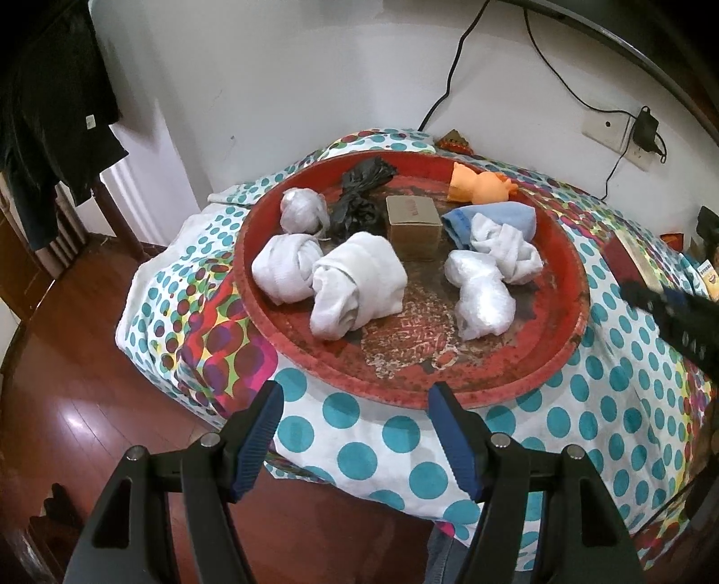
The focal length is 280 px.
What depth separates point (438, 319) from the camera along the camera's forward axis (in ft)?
0.691

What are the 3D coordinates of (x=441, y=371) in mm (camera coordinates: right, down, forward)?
(61, 43, 185)

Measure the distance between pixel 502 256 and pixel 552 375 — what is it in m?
0.106

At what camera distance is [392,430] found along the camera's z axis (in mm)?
163

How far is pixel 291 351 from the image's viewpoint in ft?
0.506

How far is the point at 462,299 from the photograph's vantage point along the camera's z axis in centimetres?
19.4

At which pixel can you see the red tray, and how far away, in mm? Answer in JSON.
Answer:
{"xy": [485, 380], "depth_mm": 177}

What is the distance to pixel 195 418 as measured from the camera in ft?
2.436

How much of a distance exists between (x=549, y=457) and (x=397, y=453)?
10.6cm

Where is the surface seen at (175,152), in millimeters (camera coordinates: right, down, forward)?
(-549, -484, 610)

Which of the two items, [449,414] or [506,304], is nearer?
[449,414]

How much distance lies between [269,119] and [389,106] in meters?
0.267

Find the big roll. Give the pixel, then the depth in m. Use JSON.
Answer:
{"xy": [357, 281], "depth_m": 0.168}

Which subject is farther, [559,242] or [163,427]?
[163,427]

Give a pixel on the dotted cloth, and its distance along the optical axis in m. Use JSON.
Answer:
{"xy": [360, 454], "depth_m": 0.155}

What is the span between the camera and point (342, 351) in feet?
0.644

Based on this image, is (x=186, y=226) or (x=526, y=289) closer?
(x=526, y=289)

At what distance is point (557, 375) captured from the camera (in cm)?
17.6

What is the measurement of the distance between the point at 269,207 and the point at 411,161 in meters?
0.200

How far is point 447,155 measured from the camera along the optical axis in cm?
39.9
